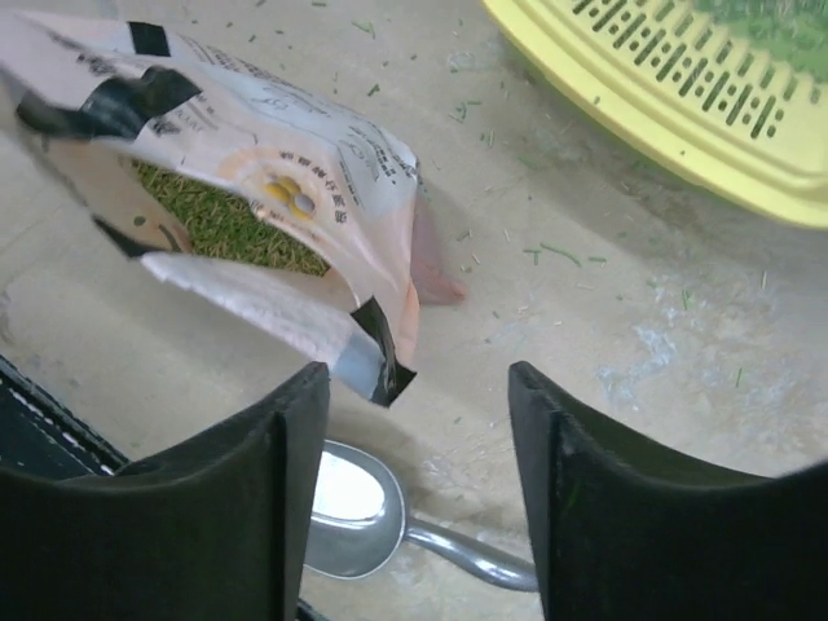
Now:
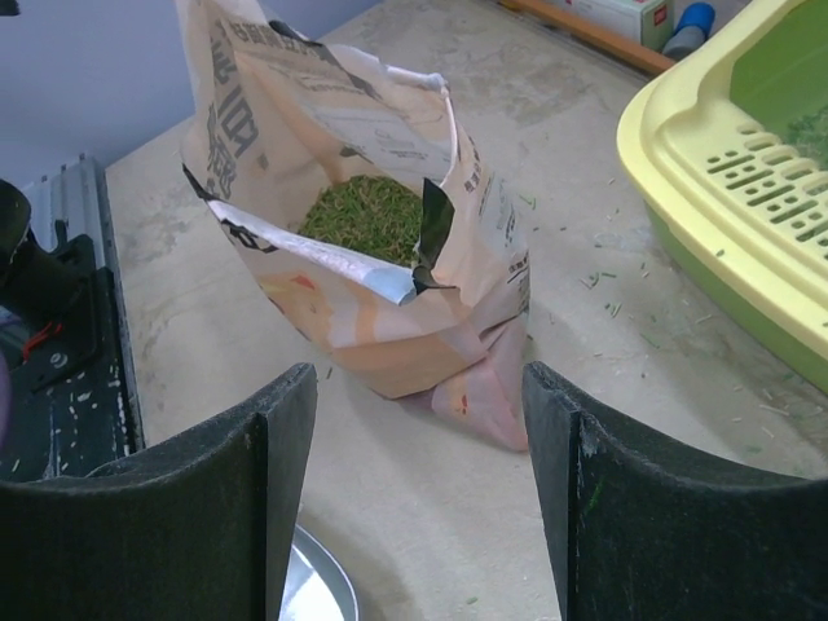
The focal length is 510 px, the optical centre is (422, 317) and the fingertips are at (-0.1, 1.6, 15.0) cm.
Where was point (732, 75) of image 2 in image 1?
out of view
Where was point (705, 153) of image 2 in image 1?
out of view
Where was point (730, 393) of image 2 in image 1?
[598, 193]
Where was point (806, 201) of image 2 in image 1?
[657, 30]
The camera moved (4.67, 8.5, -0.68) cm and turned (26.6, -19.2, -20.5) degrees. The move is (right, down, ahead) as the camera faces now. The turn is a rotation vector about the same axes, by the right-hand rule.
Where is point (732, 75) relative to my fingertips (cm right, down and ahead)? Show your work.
Match in image 1: out of view, so can't triangulate
Depth ≈ 27.7 cm
Right of the camera ≈ 17.1 cm
Down from the camera ≈ -13.3 cm
From the fingertips = (right, down, depth) − fingertips = (17.1, -13.3, 27.7) − (-0.1, 1.6, 15.0) = (17.2, -14.9, 12.7) cm
Would closing now pinch that exact spot? no
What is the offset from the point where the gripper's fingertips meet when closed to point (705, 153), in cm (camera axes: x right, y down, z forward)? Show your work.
Match in image 1: out of view, so can't triangulate
Depth ≈ 25.1 cm
Right of the camera ≈ 14.1 cm
Down from the camera ≈ -8.2 cm
From the fingertips = (right, down, depth) − fingertips = (14.1, -8.2, 25.1) − (-0.1, 1.6, 15.0) = (14.2, -9.8, 10.1) cm
Would closing now pinch that exact spot? no
